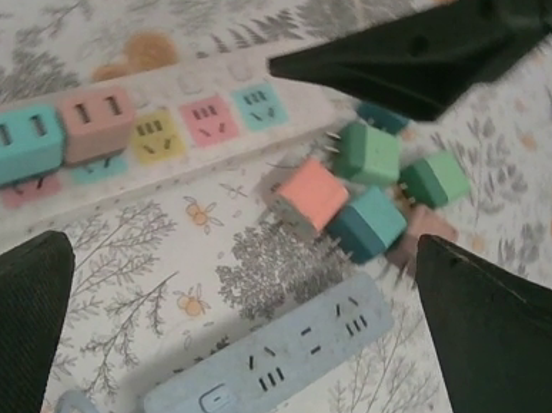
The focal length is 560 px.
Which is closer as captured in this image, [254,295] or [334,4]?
[254,295]

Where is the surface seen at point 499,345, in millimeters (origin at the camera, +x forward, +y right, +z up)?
(104, 40, -25)

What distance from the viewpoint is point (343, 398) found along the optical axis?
15.10 inches

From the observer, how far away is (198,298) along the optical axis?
36.7 centimetres

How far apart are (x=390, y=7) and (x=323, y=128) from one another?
192 mm

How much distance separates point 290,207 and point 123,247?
0.384ft

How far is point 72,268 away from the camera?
0.149 metres

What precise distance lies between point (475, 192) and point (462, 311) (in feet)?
1.321

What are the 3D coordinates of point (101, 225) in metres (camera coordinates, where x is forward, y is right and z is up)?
(0.356, -0.113, -0.012)

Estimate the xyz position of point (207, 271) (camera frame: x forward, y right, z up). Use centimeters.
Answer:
(37.5, -4.6, -4.3)

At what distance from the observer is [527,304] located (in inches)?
3.80

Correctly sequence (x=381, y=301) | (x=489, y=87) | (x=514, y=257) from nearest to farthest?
1. (x=381, y=301)
2. (x=514, y=257)
3. (x=489, y=87)

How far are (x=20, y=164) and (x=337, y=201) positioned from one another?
0.215 meters

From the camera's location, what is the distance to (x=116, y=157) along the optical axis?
13.52 inches

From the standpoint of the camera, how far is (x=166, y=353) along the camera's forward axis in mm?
346

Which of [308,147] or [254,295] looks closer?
[254,295]

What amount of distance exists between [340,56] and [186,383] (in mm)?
201

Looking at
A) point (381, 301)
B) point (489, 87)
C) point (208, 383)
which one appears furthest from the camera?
point (489, 87)

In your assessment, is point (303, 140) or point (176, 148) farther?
point (303, 140)

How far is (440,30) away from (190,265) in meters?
0.234

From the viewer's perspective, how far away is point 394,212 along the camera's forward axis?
0.423 metres

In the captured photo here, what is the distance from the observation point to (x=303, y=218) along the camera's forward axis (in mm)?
393

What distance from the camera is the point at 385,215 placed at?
41.8 centimetres
